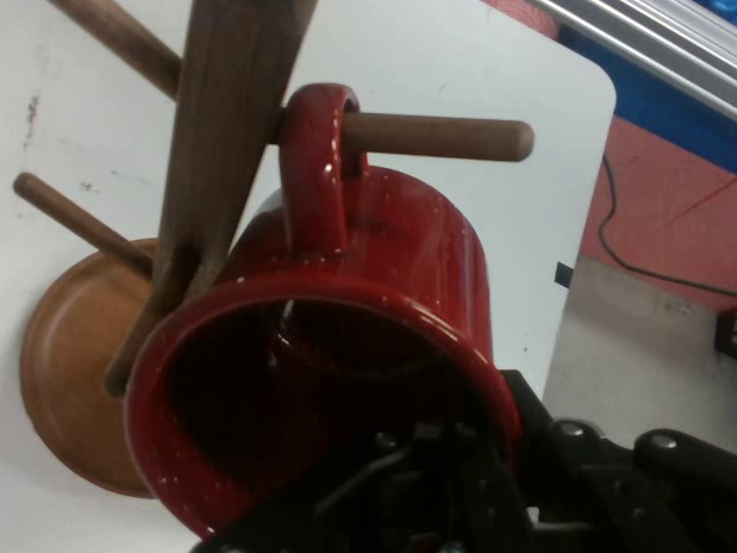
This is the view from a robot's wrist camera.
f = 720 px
the surface at column 412, row 79 z distance from camera = 54.3 centimeters
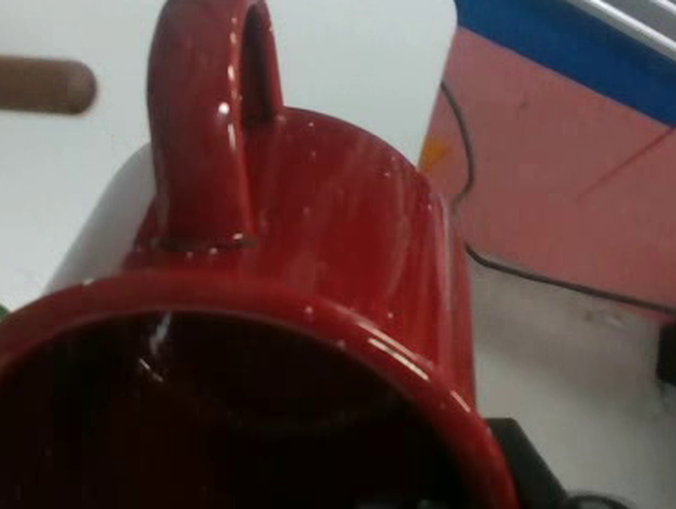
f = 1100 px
the surface at column 447, row 152 z distance from camera = 112.6 centimeters
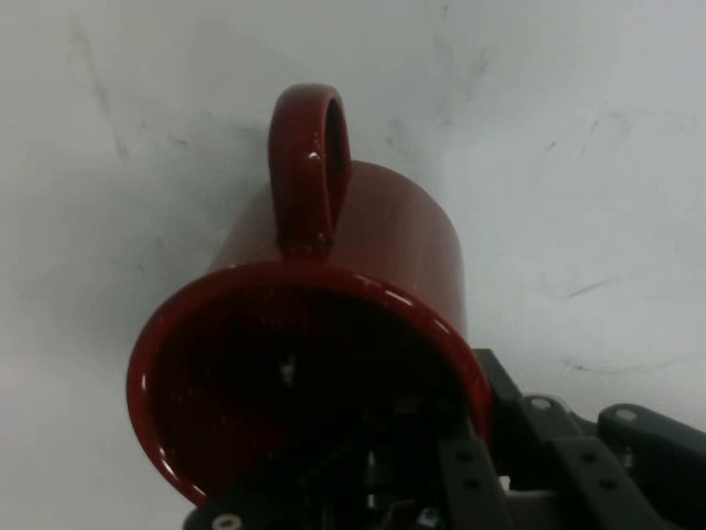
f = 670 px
the surface at column 599, row 177 z distance from camera = 25.7 centimeters
